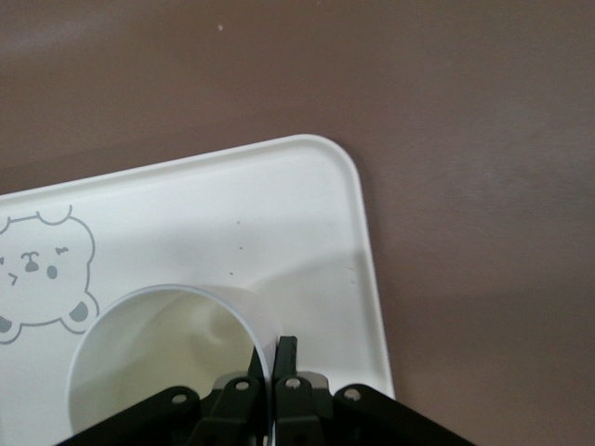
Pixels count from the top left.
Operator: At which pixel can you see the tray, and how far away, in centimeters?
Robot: (280, 213), 23 centimetres
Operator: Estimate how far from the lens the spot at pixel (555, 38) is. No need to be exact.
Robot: approximately 21 centimetres
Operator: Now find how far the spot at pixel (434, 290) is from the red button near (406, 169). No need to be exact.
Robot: no red button visible
